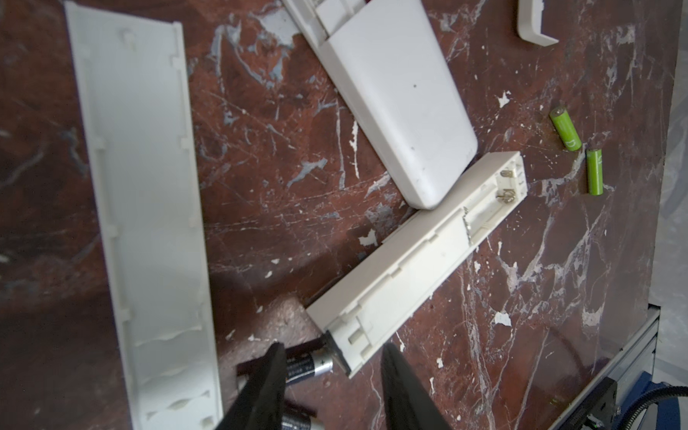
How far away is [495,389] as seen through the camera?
0.730 ft

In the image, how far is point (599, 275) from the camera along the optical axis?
12.29 inches

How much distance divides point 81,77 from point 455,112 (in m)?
0.150

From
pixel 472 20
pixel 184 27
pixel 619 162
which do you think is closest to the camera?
pixel 184 27

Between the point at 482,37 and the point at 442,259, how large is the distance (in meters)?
0.136

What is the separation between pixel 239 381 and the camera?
0.109 m

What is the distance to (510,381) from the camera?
233mm

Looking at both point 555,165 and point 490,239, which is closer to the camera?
point 490,239

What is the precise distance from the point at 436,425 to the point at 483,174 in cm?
13.0

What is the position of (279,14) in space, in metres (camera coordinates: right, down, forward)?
(-0.027, -0.077, 0.103)

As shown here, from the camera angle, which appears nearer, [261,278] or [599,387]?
[261,278]

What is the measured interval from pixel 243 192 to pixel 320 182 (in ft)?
0.113

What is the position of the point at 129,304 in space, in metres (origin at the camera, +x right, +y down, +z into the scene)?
(-0.075, 0.029, 0.087)

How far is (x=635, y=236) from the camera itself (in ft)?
1.198

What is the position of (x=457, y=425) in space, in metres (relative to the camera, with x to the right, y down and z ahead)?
(0.085, 0.148, 0.200)

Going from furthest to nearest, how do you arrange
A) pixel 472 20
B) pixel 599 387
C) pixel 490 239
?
pixel 599 387, pixel 490 239, pixel 472 20

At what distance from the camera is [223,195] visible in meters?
0.100

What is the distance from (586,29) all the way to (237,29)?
30.0 centimetres

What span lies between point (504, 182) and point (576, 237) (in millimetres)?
178

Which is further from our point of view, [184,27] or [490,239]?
[490,239]

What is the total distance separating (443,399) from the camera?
0.188m

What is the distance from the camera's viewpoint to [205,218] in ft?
0.322

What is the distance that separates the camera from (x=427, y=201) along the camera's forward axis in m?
0.137
